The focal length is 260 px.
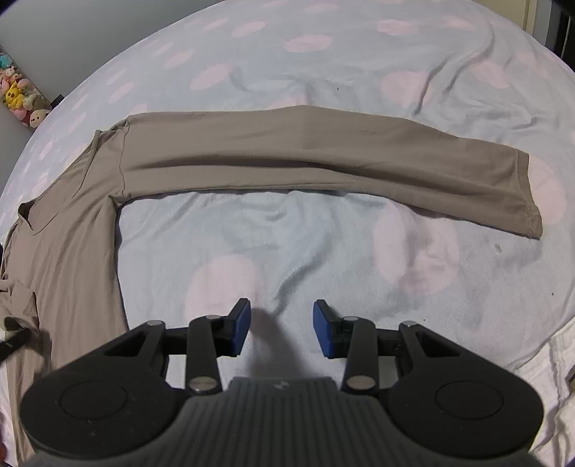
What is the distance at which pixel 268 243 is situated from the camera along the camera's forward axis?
0.623 feet

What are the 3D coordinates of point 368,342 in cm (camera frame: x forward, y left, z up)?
(7.7, -2.7, -3.2)

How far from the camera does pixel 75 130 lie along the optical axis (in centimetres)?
43.6

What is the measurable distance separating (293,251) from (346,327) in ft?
0.299

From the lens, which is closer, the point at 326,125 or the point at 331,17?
the point at 326,125

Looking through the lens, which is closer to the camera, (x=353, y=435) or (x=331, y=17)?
(x=353, y=435)

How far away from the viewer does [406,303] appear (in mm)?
148

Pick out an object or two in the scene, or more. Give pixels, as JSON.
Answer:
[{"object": "grey wall", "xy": [72, 32]}]

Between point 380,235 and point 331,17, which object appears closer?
point 380,235

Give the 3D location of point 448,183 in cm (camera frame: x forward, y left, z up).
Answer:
(16.4, -11.9, 4.0)

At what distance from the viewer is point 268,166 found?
214mm

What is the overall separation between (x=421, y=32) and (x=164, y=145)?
0.394 meters

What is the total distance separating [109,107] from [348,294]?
552 millimetres

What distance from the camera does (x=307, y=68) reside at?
273 millimetres

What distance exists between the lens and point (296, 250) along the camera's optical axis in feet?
0.593

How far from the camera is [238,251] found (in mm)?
194

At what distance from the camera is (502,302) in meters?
0.128

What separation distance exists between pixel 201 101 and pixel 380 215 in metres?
0.266
